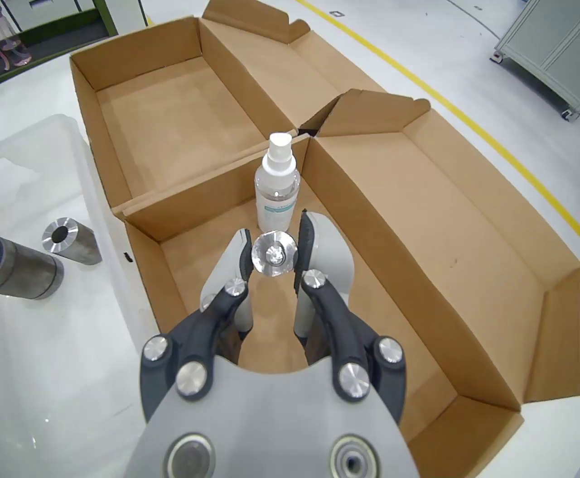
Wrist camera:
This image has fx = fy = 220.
Operator: is the white cap thinner than 40 millimetres across
Return a boolean.
Robot: True
Operator: Work out how long the white cap is. Roughly is fine.
Robot: 33 millimetres
